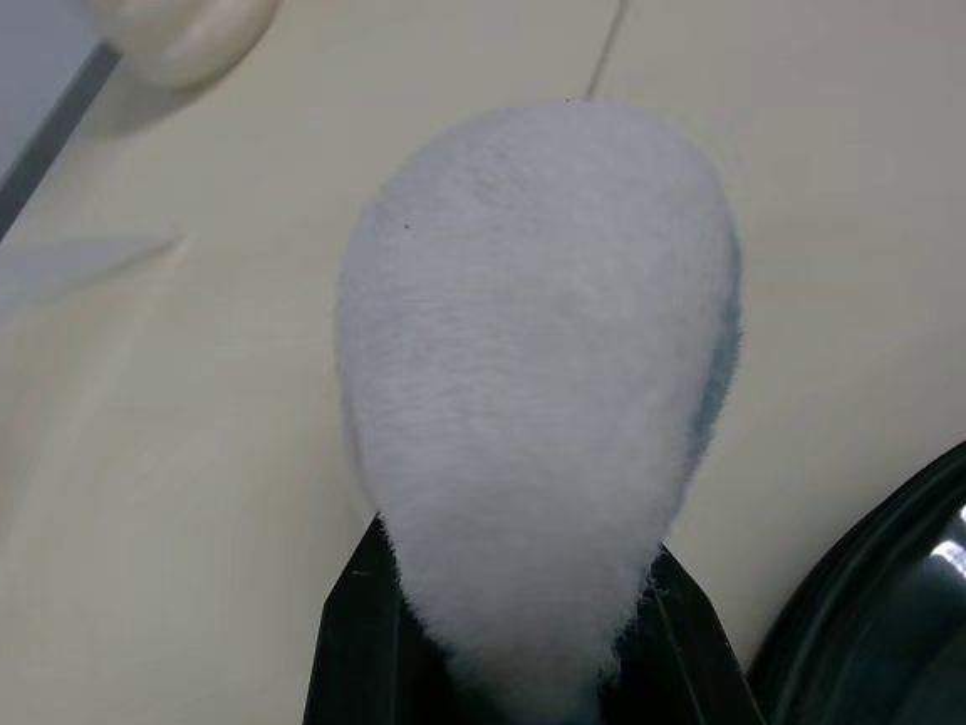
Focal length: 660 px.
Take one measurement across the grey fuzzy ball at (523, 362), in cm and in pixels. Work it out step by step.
Physical span ≈ 5.9 cm
Edges: (440, 647), (600, 105)
Apparent span = √((600 - 440)² + (647 - 105)²) = 565 px
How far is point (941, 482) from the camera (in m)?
0.103
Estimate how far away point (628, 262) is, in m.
0.062
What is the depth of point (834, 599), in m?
0.105
